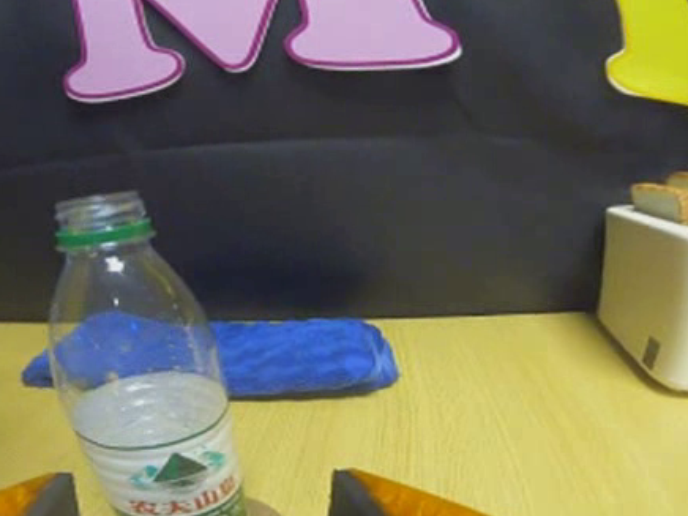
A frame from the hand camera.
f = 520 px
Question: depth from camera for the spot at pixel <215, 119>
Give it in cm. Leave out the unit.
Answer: 51.6

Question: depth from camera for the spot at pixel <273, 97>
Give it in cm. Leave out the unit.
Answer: 51.3

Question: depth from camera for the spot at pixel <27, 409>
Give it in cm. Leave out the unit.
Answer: 37.7

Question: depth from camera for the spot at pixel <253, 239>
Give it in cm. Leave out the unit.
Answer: 56.5

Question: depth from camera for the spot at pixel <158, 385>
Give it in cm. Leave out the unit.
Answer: 16.4

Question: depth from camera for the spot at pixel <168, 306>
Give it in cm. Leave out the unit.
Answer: 17.0

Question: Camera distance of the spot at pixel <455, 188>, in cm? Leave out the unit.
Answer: 56.2

